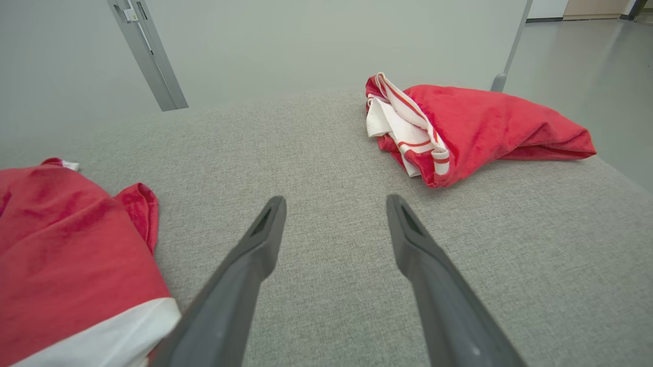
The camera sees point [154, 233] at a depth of 0.190 m.
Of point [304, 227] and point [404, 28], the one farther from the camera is point [404, 28].
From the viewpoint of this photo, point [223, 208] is 0.209 m away.
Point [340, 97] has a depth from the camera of 0.371 m.
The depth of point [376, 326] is 0.145 m.
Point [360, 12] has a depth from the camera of 0.611 m.
